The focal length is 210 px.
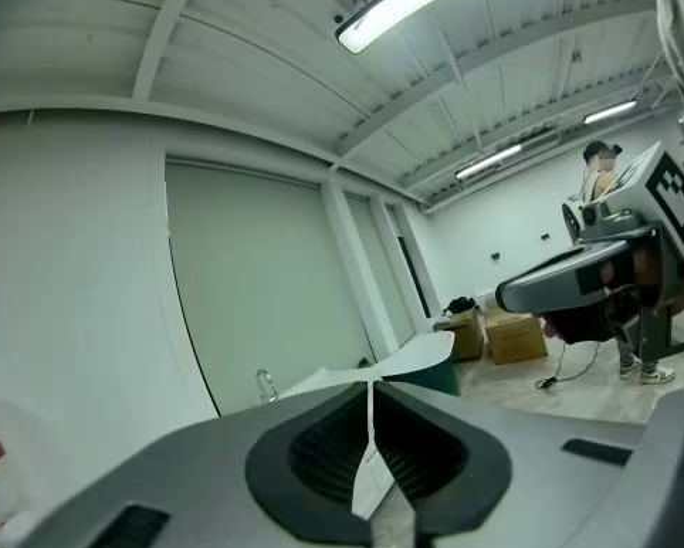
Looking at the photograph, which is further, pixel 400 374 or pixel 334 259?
pixel 334 259

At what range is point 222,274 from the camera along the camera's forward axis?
1.317 m

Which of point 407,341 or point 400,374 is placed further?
point 407,341

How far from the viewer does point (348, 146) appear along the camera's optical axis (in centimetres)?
210.5

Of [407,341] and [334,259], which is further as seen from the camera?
[407,341]

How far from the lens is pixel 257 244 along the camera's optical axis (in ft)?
5.209

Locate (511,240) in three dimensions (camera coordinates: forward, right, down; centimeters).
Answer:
(372.5, 357.2, -75.0)

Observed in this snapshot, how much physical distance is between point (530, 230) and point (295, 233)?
4.604 meters

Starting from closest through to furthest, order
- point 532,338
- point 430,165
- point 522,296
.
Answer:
point 522,296 < point 532,338 < point 430,165

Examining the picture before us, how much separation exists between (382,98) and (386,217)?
5.301 feet

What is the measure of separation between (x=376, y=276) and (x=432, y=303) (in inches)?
58.46

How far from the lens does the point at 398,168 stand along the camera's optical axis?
309.4 centimetres

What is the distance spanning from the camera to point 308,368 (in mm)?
1539

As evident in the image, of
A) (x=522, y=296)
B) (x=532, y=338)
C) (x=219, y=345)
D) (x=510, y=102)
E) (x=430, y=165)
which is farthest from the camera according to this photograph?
(x=430, y=165)

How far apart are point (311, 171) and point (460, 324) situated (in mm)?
2370

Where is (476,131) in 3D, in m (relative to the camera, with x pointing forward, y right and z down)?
(2.162, 1.667, -1.874)

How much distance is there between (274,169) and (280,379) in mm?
1744

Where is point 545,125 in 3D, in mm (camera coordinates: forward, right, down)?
(2238, 3291, -2565)

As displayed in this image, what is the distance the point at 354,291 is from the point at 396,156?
2.017m

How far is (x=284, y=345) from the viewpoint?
1469 mm

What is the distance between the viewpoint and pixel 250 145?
1.572 m

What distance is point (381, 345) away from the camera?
6.967ft

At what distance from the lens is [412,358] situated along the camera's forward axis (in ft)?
5.192
